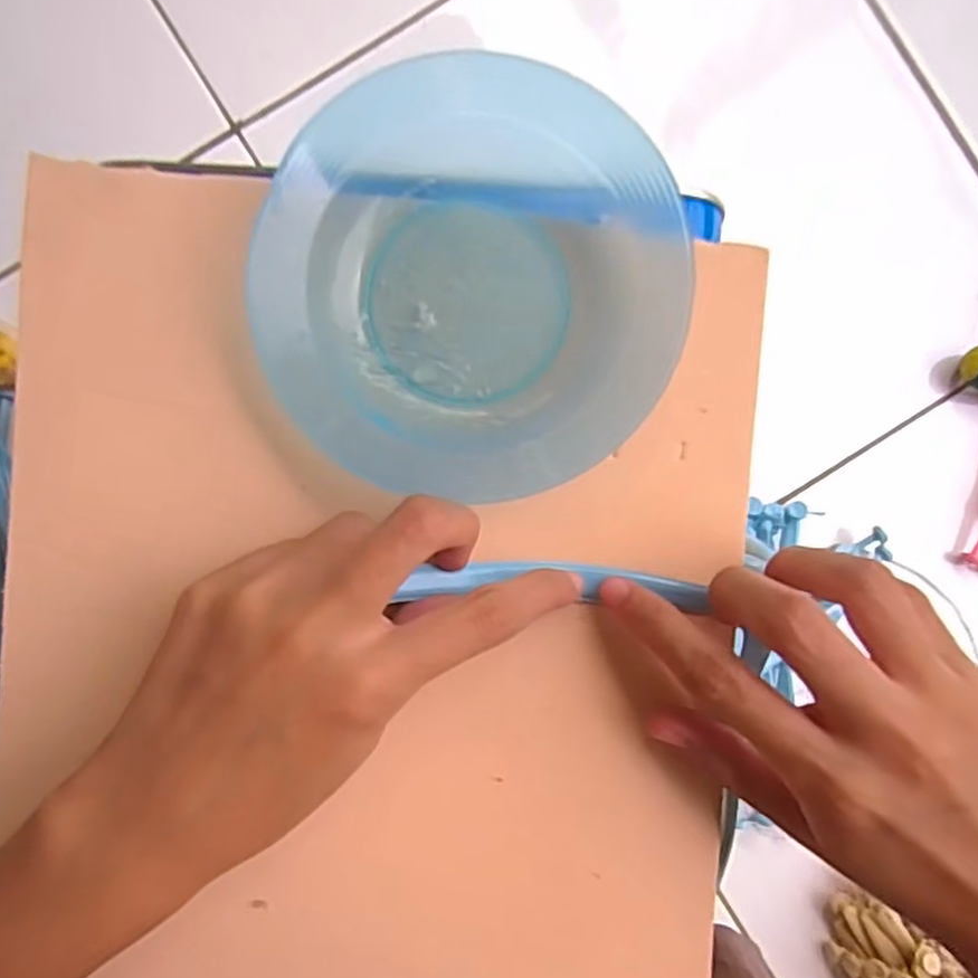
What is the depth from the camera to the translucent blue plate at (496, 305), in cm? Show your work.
Edge pixels: (469, 51), (469, 505)
True span across the line of sight ≈ 14.2 cm
Span in pixels = 505 − 51 = 454 px
Focal length ≈ 740 px
Distance from the camera = focal length × true span ÷ span in pixels = 740 × 14.2 ÷ 454 = 23.1 cm
